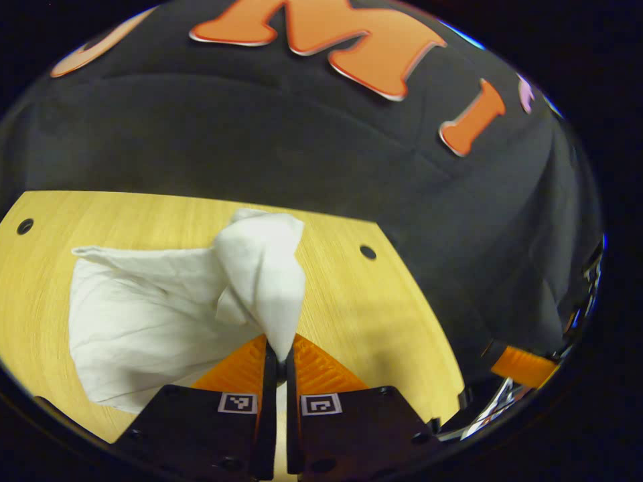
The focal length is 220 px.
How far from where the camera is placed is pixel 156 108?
0.634ft

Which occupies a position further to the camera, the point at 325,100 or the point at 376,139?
the point at 376,139

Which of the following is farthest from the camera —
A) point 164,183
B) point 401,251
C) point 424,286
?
point 424,286

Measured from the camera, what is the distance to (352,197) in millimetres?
468

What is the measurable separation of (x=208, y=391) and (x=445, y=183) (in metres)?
0.560

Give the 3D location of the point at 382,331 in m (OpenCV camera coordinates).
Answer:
(0.131, 0.201, 0.384)

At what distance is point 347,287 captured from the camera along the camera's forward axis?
1.390 ft

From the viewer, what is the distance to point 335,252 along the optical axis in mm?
474

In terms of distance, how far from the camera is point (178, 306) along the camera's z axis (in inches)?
7.97

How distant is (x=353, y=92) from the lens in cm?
25.9

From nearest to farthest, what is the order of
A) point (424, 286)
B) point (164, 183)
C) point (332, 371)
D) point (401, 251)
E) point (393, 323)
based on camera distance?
1. point (332, 371)
2. point (164, 183)
3. point (393, 323)
4. point (401, 251)
5. point (424, 286)

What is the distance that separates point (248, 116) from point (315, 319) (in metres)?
0.391

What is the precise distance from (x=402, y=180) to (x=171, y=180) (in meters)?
0.479

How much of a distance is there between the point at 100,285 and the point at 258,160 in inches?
13.38

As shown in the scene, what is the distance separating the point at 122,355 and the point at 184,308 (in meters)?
0.109

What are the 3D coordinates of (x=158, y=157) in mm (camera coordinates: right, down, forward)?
(-283, -178, 275)

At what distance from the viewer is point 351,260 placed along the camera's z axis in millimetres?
480

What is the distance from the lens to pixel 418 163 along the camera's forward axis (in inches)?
15.50

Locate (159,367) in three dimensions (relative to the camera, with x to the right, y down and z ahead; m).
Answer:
(-0.164, 0.158, 0.141)

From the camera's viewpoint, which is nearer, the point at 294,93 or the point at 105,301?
the point at 105,301

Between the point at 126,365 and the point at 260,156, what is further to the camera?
the point at 260,156

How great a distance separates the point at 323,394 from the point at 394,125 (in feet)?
1.360

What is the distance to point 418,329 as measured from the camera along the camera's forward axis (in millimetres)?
437
